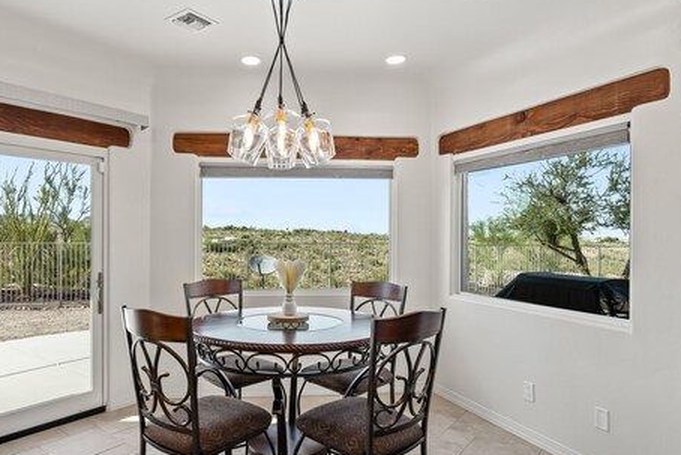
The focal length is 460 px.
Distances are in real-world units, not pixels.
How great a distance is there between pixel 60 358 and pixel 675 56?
4.14 metres

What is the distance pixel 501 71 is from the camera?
11.0 feet

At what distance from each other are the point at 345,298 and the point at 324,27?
2.12m

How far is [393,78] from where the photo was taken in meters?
3.91

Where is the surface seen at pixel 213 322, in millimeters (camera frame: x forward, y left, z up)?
(2485, 713, -528)

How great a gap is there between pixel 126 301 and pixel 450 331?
259cm

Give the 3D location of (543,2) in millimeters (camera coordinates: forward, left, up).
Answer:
(2727, -1145, 1279)

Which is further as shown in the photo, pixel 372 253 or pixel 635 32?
pixel 372 253

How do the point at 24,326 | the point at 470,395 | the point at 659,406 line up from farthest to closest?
the point at 470,395
the point at 24,326
the point at 659,406

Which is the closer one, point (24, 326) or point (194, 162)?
point (24, 326)

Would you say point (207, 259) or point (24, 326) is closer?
point (24, 326)

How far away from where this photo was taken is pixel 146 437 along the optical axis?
1.85m

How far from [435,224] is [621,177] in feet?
4.79

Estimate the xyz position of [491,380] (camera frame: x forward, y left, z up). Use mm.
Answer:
(3377, -1083, -1115)

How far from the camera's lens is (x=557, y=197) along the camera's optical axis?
313 cm

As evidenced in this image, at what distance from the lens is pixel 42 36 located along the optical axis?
2.90m

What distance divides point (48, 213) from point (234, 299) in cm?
155

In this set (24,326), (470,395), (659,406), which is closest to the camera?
(659,406)

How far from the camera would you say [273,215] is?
13.0 feet

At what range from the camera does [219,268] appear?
3.85 m

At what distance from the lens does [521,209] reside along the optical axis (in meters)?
3.37

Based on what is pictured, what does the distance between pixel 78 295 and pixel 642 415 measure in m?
3.62

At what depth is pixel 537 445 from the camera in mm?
3006
